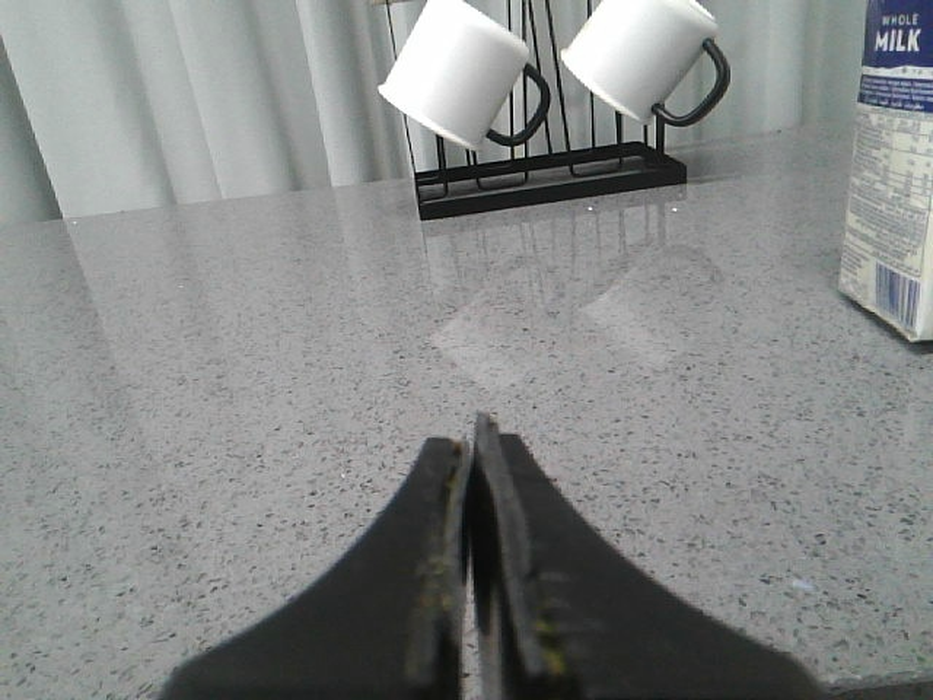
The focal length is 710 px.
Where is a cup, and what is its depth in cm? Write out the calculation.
Position in the image: (452, 79)
Endpoints: (437, 133), (506, 29)
Size in pixels = sqrt((506 - 437)^2 + (133 - 29)^2) = 125 px
Real size ≈ 8.8 cm
Distance from the camera = focal length * real size / size in pixels = 710 * 8.8 / 125 = 50.0 cm
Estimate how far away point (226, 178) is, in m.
0.763
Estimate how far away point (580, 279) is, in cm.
43.7
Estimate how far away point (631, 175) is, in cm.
60.3
